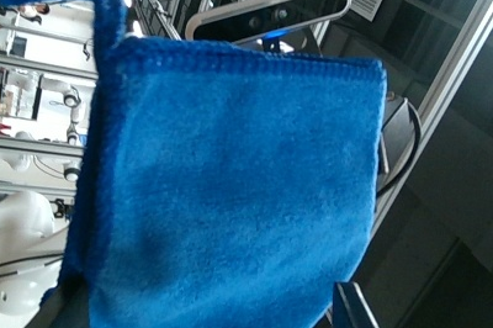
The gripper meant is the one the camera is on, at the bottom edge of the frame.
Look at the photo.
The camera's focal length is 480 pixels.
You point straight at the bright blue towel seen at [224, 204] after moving 0.00 m right and 0.04 m up.
